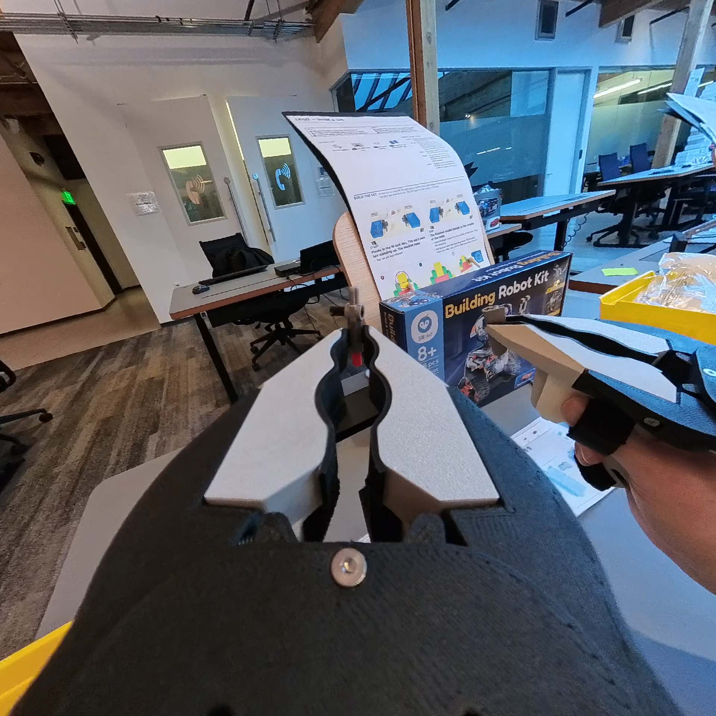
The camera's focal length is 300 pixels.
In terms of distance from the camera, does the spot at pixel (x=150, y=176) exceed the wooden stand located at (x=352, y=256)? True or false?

true

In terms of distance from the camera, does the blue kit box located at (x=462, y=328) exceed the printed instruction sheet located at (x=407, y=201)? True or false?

false

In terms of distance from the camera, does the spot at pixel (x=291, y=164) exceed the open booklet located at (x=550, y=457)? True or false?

true

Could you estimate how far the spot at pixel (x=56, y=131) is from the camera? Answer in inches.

187.5 inches

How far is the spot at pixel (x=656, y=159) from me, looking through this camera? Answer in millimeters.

4701 millimeters

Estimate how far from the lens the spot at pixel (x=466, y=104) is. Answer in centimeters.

451.1 centimeters

